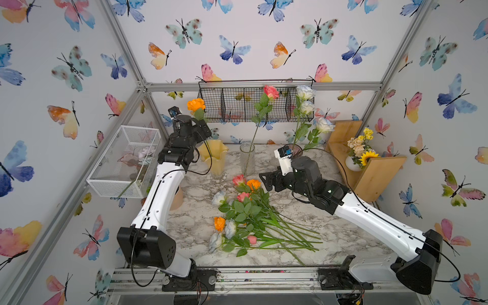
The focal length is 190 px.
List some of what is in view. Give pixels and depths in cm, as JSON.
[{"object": "pink rose pile top", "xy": [238, 179], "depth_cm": 98.3}, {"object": "clear ribbed glass vase", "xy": [247, 149], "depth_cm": 98.2}, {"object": "wooden corner shelf", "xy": [360, 183], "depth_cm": 85.9}, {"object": "white rose", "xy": [215, 241], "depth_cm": 79.6}, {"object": "white rose", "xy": [230, 227], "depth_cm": 83.5}, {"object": "pink rose lower small", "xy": [253, 240], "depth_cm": 83.3}]
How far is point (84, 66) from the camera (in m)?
0.662
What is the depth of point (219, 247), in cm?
80.6
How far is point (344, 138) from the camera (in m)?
1.118
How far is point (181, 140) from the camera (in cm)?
56.9
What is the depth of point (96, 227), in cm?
70.2
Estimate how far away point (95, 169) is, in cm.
60.9
